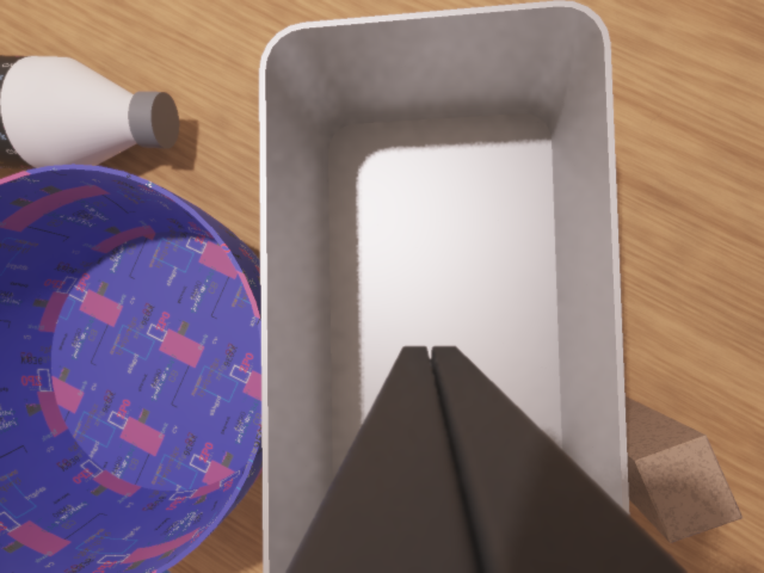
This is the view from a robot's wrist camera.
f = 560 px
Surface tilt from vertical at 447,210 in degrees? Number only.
90

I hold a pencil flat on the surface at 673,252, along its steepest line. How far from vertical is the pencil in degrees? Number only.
90

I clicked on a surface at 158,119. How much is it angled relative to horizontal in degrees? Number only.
90

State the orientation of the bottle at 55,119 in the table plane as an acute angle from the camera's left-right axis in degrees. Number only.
5

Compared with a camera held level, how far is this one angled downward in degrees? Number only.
82

